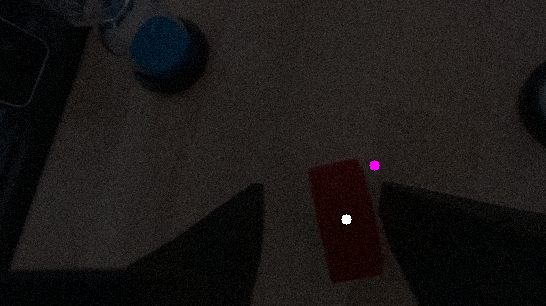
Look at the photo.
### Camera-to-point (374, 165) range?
16.1 cm.

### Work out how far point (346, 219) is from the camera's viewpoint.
10.1 cm.

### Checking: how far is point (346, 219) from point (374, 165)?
6.7 cm.

